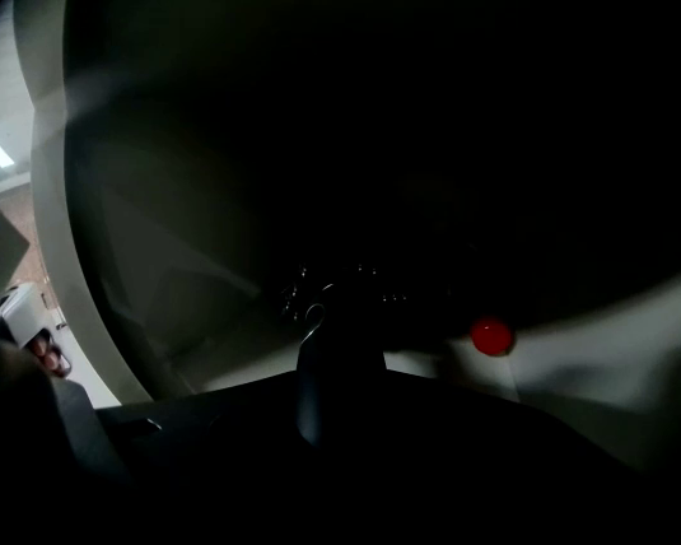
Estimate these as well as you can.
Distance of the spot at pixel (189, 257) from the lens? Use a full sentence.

The spot at pixel (189, 257) appears at a camera distance of 6.0 inches.

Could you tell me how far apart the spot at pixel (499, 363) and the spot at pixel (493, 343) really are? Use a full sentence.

A straight line from the spot at pixel (499, 363) to the spot at pixel (493, 343) would be 1.2 inches long.

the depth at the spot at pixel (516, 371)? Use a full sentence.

From the lens, the spot at pixel (516, 371) is about 4.4 inches away.

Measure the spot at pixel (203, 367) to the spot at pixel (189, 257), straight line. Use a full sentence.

A string stretched from the spot at pixel (203, 367) to the spot at pixel (189, 257) would measure 3.9 inches.

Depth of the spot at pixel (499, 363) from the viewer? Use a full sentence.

Along the camera's viewing axis, the spot at pixel (499, 363) is 5.1 inches out.

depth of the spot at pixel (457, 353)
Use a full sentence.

The distance from the camera to the spot at pixel (457, 353) is 5.9 inches.

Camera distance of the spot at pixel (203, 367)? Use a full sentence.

The depth of the spot at pixel (203, 367) is 5.7 inches.

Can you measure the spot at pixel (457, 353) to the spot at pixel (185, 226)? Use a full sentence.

Between the spot at pixel (457, 353) and the spot at pixel (185, 226), the distance is 10.5 inches.

